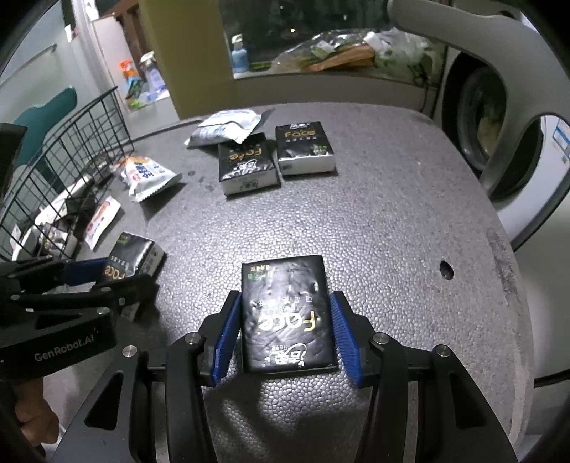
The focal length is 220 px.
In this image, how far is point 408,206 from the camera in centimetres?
16.2

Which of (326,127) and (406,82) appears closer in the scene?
(326,127)

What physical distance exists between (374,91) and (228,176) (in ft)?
2.534

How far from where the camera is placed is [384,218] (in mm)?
158

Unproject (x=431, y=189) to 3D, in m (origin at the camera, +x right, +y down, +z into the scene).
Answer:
(0.139, -0.048, 0.170)

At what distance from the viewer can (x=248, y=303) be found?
0.115 m

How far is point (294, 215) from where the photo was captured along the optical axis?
168 mm

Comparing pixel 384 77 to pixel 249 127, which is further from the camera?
pixel 384 77

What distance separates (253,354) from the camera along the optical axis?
0.100 m

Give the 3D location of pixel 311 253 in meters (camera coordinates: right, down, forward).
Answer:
(0.019, 0.009, 0.150)

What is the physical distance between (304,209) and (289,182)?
0.109 ft

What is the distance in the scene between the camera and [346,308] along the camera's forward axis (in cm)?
9.9

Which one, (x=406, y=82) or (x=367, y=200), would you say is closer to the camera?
(x=367, y=200)

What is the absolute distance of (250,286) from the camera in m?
0.119

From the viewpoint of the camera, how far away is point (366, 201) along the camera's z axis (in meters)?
0.169

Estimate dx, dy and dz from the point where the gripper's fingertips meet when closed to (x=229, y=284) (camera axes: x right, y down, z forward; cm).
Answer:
(-3.8, -0.7, 1.5)

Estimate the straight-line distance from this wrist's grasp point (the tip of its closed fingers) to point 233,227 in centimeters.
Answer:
7.3

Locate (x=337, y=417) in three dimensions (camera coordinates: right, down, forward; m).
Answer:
(0.030, 0.100, 0.091)

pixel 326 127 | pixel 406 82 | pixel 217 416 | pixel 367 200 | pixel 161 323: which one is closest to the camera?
pixel 217 416

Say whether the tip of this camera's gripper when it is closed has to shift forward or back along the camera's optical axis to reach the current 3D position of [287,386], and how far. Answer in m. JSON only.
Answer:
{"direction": "back", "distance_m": 0.024}

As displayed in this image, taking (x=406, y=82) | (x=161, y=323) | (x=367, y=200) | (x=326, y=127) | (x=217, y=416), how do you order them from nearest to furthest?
1. (x=217, y=416)
2. (x=161, y=323)
3. (x=367, y=200)
4. (x=326, y=127)
5. (x=406, y=82)

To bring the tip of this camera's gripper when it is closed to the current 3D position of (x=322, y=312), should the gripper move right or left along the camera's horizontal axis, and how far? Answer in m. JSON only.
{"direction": "right", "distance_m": 0.019}

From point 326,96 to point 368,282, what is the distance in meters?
0.789

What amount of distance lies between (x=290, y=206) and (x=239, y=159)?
62 millimetres

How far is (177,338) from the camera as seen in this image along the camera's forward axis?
125 millimetres

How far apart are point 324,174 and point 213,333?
15.9 cm

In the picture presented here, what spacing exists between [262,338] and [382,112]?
31.2cm
